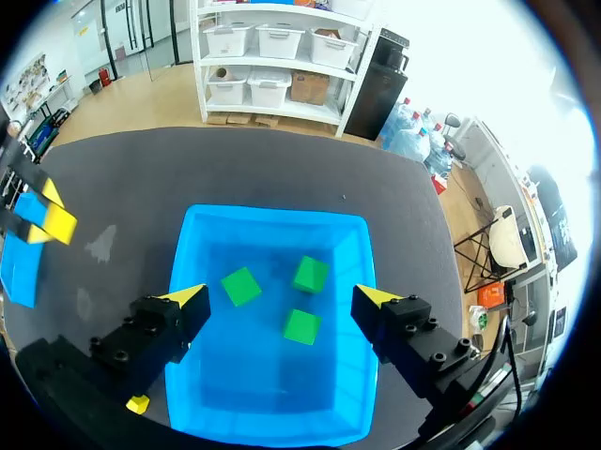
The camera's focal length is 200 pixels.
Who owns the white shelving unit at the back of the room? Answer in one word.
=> Unknown
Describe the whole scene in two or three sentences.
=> A bright blue tray holding three green cubes sits on a dark grey table, with black gripper jaws with yellow parts reaching in from the edges. Behind the table is a white shelving unit with white bins, next to a black cabinet-like object and some large clear bottles. The room has a light wooden-looking floor, and there is a chair and a desk off to the right.
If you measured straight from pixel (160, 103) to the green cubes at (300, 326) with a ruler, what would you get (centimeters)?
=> About 231.6 centimetres.
